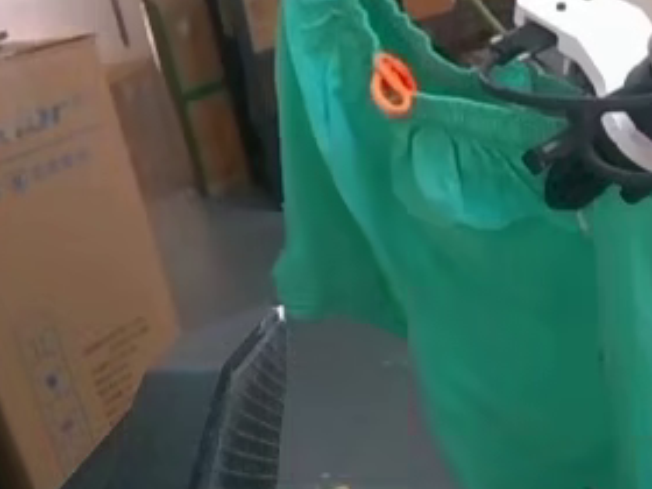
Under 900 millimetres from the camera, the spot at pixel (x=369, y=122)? yes
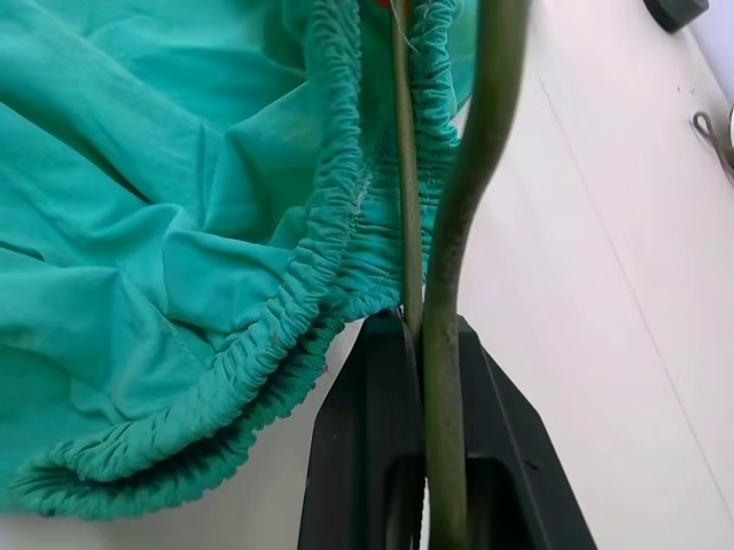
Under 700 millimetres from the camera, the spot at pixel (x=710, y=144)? yes
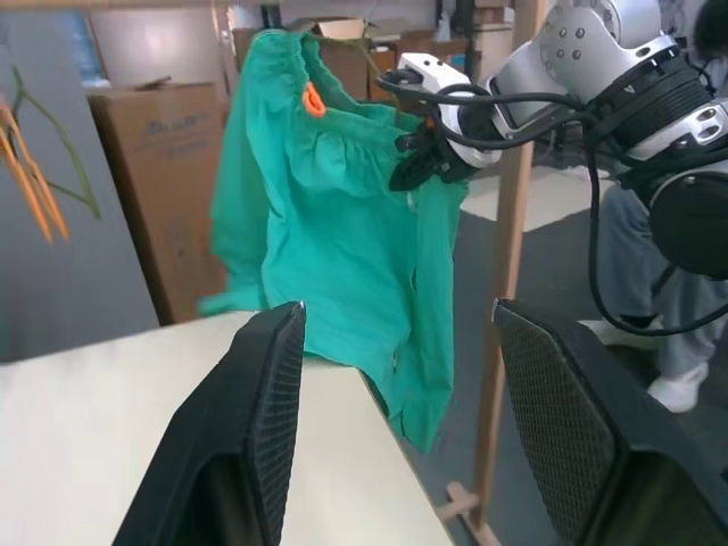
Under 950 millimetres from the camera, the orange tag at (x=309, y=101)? yes
